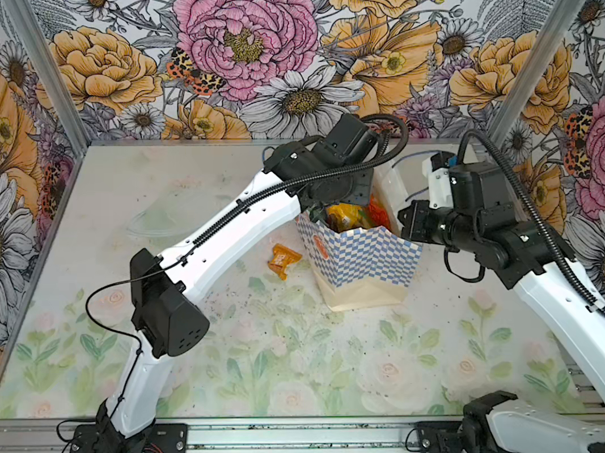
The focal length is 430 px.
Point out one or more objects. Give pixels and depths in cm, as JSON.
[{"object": "small orange candy packet", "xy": [283, 256], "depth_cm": 97.9}, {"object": "blue checkered paper bag", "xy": [365, 268], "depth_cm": 83.1}, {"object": "red snack packet", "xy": [377, 214], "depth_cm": 91.8}]
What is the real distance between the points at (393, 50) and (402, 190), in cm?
44.4
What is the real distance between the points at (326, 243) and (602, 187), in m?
0.600
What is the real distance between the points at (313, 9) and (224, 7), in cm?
20.0
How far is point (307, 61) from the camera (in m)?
1.070
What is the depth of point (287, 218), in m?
0.546
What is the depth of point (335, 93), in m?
1.141
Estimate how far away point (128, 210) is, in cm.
107.6
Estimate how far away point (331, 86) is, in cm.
112.6
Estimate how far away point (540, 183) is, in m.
1.079
